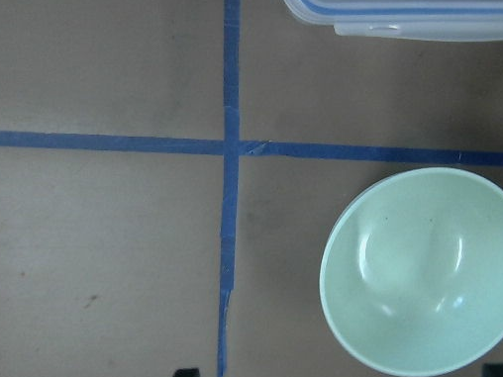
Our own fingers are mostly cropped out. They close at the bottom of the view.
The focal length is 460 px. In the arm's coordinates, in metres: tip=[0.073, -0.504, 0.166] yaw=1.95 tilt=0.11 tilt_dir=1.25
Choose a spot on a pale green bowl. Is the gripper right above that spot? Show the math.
Pale green bowl: at (426, 273)
Spot straight below the gripper: (301, 247)
Gap right in the image ≈ 0.091 m
Gap up in the image ≈ -0.023 m
Image right, in the arm's axes = (cos(yaw), sin(yaw)) = (cos(1.95), sin(1.95)) = (-0.370, 0.929)
Image up, in the arm's axes = (-sin(yaw), cos(yaw)) = (-0.929, -0.370)
Move = gap right × image right + gap up × image up = 0.091 × (-0.370, 0.929) + (-0.023) × (-0.929, -0.370) = (-0.012, 0.093) m
Goal = tip + move = (0.073, -0.504) + (-0.012, 0.093) = (0.061, -0.411) m
Length of the move = √((-0.012)² + 0.093²) = 0.094 m
Lined up (within 0.02 m)? 0.094 ≥ 0.02, so no
